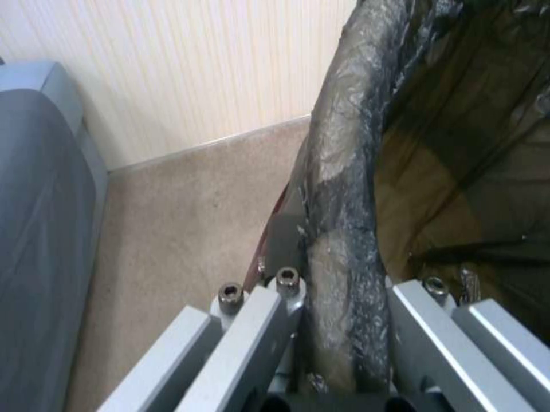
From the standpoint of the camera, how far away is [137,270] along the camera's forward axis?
0.659 metres

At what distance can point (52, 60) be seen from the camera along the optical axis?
632 mm

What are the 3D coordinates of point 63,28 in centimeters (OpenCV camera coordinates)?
(-48.5, -30.8, 63.6)

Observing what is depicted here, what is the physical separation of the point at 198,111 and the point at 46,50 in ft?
1.179

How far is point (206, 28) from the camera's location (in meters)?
0.712

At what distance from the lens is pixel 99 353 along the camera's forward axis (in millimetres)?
559

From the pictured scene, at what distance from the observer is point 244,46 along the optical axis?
0.760 meters

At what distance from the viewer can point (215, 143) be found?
886 millimetres

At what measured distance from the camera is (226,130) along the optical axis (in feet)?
2.868

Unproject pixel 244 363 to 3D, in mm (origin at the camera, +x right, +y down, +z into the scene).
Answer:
(-8, 29, 70)

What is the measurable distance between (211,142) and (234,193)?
0.190 metres

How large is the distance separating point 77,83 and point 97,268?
1.149 feet

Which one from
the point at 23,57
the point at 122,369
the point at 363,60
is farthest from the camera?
the point at 23,57

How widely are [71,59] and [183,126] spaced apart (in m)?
0.284

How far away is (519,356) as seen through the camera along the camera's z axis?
70mm

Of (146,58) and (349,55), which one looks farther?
(146,58)

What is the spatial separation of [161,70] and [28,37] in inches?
10.97

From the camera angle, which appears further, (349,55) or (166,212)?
(166,212)

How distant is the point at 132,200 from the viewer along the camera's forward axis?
0.785 m

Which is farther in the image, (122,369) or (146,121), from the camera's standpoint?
(146,121)

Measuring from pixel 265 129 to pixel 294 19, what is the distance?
25.7 centimetres

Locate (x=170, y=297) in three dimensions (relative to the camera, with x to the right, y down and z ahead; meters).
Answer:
(-0.231, 0.148, 0.614)

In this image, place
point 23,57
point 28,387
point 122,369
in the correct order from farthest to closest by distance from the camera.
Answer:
point 23,57 → point 122,369 → point 28,387
